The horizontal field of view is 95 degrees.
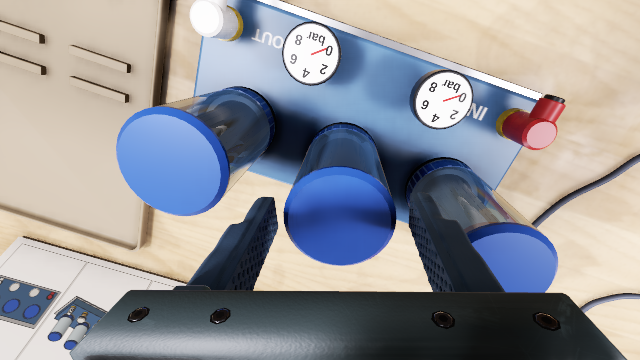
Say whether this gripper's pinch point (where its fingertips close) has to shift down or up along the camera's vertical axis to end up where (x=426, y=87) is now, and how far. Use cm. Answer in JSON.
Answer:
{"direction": "up", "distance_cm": 7.6}

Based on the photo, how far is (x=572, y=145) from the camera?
26.9 centimetres

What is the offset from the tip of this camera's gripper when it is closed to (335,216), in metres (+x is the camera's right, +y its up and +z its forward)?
(-0.004, -0.002, -0.012)

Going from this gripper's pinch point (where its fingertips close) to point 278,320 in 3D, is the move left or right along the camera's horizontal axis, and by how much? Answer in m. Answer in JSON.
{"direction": "left", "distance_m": 0.021}

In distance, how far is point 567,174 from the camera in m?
0.280

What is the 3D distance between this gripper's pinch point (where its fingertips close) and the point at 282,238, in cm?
18.7

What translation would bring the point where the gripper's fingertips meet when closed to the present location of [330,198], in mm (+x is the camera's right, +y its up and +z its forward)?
(-6, 8, -15)

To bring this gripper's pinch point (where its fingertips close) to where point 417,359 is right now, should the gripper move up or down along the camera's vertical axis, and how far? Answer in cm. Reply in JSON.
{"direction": "down", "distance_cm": 1.7}

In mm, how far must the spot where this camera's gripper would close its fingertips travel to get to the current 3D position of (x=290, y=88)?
122

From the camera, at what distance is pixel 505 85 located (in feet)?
0.825

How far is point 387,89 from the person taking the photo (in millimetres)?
231

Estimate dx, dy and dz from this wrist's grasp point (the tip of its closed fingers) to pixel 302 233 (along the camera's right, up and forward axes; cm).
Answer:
(-2.1, -1.1, -0.6)

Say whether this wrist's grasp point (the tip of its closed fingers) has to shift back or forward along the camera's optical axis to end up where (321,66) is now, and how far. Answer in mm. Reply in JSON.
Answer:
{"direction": "forward", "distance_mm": 27}

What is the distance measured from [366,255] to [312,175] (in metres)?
0.053

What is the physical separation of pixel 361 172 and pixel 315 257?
0.178 ft

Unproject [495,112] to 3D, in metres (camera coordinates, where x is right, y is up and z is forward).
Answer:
(0.136, 0.052, 0.230)

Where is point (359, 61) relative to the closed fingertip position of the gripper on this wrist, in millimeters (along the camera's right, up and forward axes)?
(18, 107, 62)

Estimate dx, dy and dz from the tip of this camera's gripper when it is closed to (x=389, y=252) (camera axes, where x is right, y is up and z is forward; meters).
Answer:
(0.066, -0.064, 0.167)

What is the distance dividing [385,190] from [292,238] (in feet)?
0.182

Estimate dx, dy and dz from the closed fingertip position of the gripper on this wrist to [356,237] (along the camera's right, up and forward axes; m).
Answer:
(0.007, -0.013, -0.008)
